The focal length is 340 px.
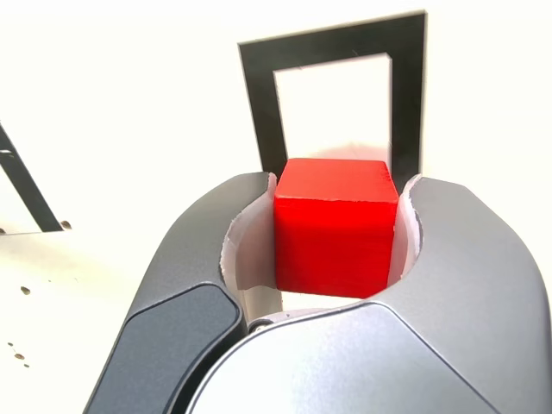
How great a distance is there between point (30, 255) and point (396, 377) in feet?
1.076

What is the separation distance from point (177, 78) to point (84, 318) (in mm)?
255

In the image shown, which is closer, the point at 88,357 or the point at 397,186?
the point at 397,186

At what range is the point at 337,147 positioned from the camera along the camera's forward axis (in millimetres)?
204

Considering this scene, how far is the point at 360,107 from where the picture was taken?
191 millimetres

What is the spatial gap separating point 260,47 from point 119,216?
16.1 cm

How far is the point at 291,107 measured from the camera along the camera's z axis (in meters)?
0.196

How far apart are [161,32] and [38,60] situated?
8.2 cm

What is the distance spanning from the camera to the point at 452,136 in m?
0.193

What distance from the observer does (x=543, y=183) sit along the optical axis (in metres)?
0.200

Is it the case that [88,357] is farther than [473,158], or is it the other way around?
[88,357]

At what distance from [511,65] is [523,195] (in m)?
0.080

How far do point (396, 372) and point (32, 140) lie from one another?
0.265 meters

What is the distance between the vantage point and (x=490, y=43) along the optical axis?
168 mm

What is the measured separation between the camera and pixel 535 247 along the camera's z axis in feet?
0.731

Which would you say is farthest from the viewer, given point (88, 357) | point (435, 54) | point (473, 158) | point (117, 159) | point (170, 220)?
point (88, 357)

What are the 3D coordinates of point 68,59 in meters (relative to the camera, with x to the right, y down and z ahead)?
(-0.121, -0.088, 0.198)

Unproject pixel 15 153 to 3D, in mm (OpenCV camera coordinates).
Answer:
(-182, -38, 236)

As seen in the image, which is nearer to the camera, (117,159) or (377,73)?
(377,73)

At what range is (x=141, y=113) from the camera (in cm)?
20.9

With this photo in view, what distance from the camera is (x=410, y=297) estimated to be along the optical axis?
2.47 inches

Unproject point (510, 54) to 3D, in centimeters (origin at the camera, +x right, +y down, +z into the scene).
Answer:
(12.0, -7.7, 16.9)

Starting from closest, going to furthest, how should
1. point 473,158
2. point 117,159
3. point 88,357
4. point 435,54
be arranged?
point 435,54
point 473,158
point 117,159
point 88,357
